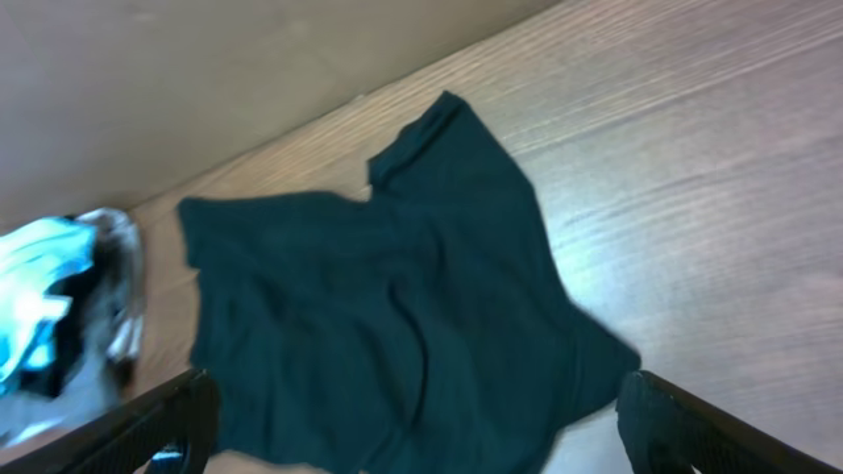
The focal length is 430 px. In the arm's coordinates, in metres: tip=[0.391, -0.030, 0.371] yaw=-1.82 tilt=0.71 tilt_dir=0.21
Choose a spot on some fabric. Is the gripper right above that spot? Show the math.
Fabric: pixel (402, 353)
Spot straight below the gripper: (546, 335)
Error right in the picture ≈ -0.158 m
Error up in the picture ≈ -0.023 m
Picture right, in the arm's axes = (cos(yaw), sin(yaw)) = (cos(-1.82), sin(-1.82)) = (-0.247, -0.969)
Picture up, in the arm's axes = (-sin(yaw), cos(yaw)) = (0.969, -0.247)
Move = error right × picture right + error up × picture up = -0.158 × (-0.247, -0.969) + (-0.023) × (0.969, -0.247) = (0.017, 0.159) m
Target = tip + move = (0.391, -0.030) + (0.017, 0.159) = (0.408, 0.129) m
Length of the move = √(0.017² + 0.159²) = 0.160 m
Lined up (within 0.02 m)? 0.160 ≥ 0.02, so no
